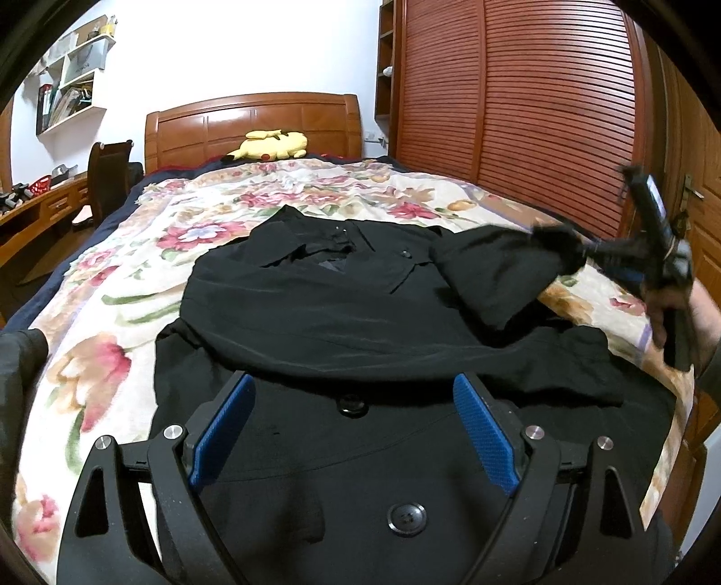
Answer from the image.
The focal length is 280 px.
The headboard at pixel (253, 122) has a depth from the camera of 139.1 centimetres.
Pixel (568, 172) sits 61.6 centimetres from the camera.
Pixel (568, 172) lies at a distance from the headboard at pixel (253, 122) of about 167.8 centimetres.
